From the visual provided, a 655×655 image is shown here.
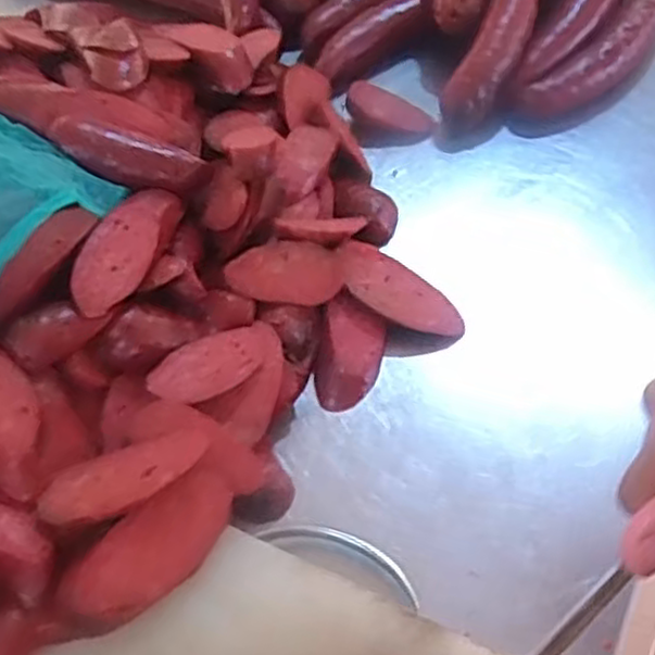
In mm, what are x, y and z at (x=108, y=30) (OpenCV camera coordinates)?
(-144, -196, 522)

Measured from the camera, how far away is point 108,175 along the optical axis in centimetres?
46.9

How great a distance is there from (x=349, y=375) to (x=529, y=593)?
158mm

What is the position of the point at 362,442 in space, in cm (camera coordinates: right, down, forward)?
(2.0, 6.6, 45.3)

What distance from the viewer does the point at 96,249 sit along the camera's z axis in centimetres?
42.6

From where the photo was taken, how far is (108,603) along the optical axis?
37.3 cm

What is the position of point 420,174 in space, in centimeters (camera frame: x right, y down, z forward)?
(7.1, -11.6, 58.9)

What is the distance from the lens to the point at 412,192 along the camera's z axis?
58.7cm

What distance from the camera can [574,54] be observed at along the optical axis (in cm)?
60.7

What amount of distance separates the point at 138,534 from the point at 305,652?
9.6 centimetres

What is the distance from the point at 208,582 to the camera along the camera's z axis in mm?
393

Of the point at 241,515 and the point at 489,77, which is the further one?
the point at 489,77

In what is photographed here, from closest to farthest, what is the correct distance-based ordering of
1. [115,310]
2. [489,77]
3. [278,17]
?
[115,310]
[489,77]
[278,17]

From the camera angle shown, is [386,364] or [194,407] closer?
[194,407]

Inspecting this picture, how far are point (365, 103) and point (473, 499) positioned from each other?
0.326 m

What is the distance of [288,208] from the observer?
522 millimetres

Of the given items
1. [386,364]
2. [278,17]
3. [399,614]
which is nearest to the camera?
[399,614]

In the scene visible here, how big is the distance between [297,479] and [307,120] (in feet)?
0.901

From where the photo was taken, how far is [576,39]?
2.010 ft

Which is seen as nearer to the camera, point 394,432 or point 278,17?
point 394,432

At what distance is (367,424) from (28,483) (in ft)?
0.592

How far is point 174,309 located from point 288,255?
73 millimetres

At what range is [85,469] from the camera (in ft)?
1.283
